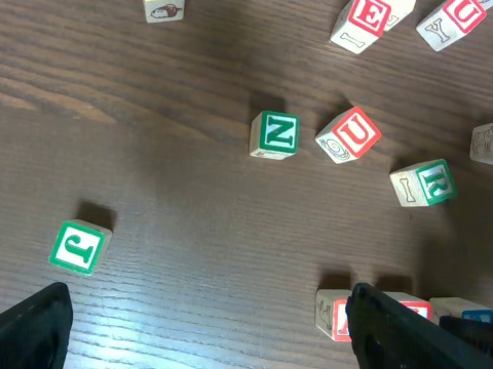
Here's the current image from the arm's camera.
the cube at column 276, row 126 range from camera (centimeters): 24
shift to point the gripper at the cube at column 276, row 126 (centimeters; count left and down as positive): (-5, 0)
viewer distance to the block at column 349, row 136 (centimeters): 25
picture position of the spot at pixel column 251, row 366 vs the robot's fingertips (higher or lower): lower
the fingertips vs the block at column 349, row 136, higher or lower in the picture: lower
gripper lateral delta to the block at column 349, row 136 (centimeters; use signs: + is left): -11
